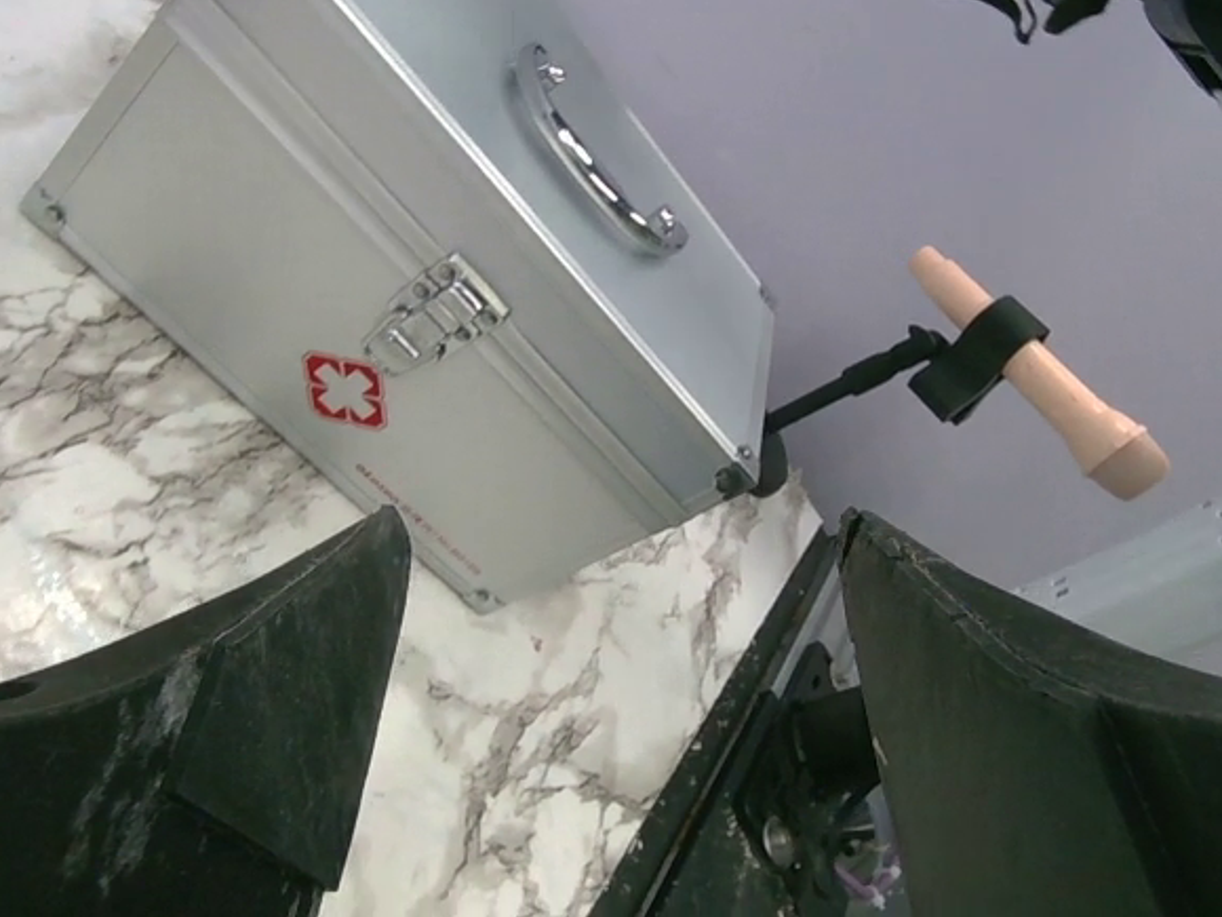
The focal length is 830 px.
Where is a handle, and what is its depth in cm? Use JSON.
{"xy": [658, 237], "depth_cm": 33.8}
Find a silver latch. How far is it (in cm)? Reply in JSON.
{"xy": [447, 310], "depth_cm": 30.1}
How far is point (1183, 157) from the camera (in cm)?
64.0
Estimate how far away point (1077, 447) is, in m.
0.558
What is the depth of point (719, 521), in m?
0.628
